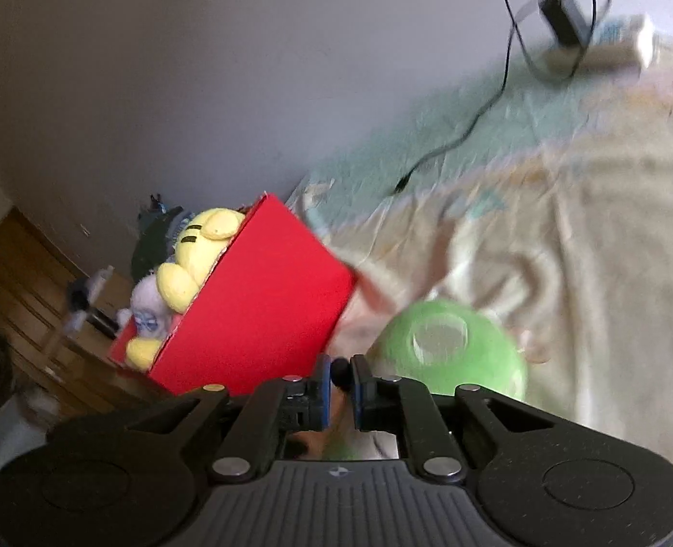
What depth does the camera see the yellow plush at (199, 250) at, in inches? Somewhere near 11 in.
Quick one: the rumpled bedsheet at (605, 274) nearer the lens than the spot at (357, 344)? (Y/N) Y
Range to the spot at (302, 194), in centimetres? Close to 70 cm.
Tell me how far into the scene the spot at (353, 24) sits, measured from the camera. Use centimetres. That's 51 cm.
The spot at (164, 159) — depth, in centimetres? The depth is 95 cm.
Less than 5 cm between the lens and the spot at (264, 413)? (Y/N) N
